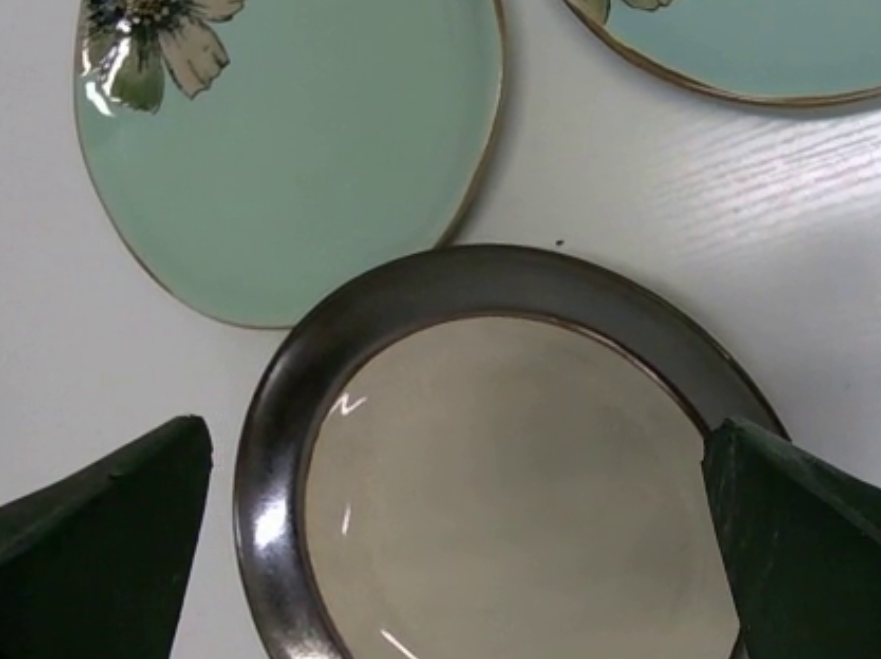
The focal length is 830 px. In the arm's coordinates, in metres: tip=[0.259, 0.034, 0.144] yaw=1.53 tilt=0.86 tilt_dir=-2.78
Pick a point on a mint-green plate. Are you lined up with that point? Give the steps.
Mint-green plate: at (292, 51)
Going straight down, the gripper lands at: (631, 345)
Offset right in the image ≈ -0.140 m
Offset up in the image ≈ 0.111 m
Image right, in the arm's axes = (cos(yaw), sin(yaw)) = (cos(1.53), sin(1.53)) = (0.041, 0.999)
Image up, in the arm's axes = (-sin(yaw), cos(yaw)) = (-0.999, 0.041)
Move = offset right × image right + offset up × image up = -0.140 × (0.041, 0.999) + 0.111 × (-0.999, 0.041) = (-0.117, -0.135) m
Goal = tip + move = (0.259, 0.034) + (-0.117, -0.135) = (0.142, -0.101) m
Distance to move = √((-0.117)² + (-0.135)²) = 0.179 m
Lined up (within 0.02 m)? 0.179 ≥ 0.02, so no
